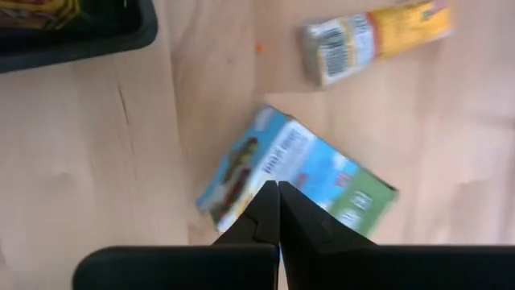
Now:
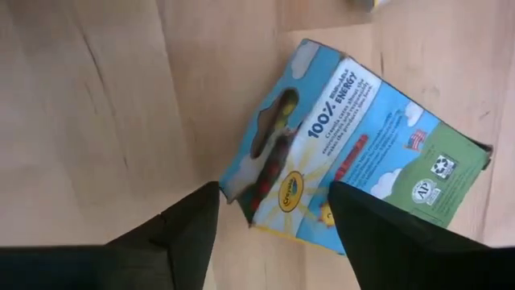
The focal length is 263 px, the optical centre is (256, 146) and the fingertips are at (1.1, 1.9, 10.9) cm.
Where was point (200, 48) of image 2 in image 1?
[199, 98]
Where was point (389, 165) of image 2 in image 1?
[322, 196]
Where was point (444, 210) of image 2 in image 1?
[362, 232]
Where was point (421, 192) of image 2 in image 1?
[345, 217]
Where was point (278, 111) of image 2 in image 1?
[243, 151]
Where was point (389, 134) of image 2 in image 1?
[321, 174]
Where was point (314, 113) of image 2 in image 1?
[267, 156]
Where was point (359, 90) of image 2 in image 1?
[300, 142]
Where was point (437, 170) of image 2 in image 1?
[357, 203]
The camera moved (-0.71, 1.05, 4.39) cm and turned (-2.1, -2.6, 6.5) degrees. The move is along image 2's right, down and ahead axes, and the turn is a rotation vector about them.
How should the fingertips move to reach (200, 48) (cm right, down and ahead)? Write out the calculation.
In image 1: (199, 98)
Lens distortion: small
Without the rotation = (199, 98) rotated by (2.1, 2.6, -6.5) degrees = (205, 95)
Disparity in y = 95 - 48 = 47 px
Pixels from centre = 95 - 146 = -51 px
Depth = (focal length * move down - pixels from centre * move ahead) / disparity = (263 * 1.05 - (-51) * 4.39) / 47 = (276.15 - (-223.89)) / 47 = 500.04 / 47 = 10.6 cm
Right of the camera = (x - centre x) * depth / focal length = (200 - 256) * 10.6 / 263 = -2.3 cm
Down from the camera = (y - centre y) * depth / focal length = (48 - 146) * 10.6 / 263 = -3.9 cm
Offset = (right, down, depth) - fingertips = (-2.3, -3.9, 10.6) - (1.1, 1.9, 10.9) = (-3.4, -5.8, -0.3) cm
Is that point where the fingertips would close? no
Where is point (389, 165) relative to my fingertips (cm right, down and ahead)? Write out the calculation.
In image 1: (322, 196)
Lens distortion: small
Without the rotation = (322, 196) rotated by (2.1, 2.6, -6.5) degrees = (339, 178)
Disparity in x = 339 - 389 = -50 px
Pixels from centre = 339 - 256 = 83 px
Depth = (focal length * move right - pixels from centre * move ahead) / disparity = (263 * (-0.71) - 83 * 4.39) / (-50) = (-186.73 - 364.37) / (-50) = -551.1 / (-50) = 11.0 cm
Right of the camera = (x - centre x) * depth / focal length = (389 - 256) * 11.0 / 263 = 5.6 cm
Down from the camera = (y - centre y) * depth / focal length = (165 - 146) * 11.0 / 263 = 0.8 cm
Offset = (right, down, depth) - fingertips = (5.6, 0.8, 11.0) - (1.1, 1.9, 10.9) = (4.5, -1.1, 0.1) cm
Is that point where the fingertips would close? maybe
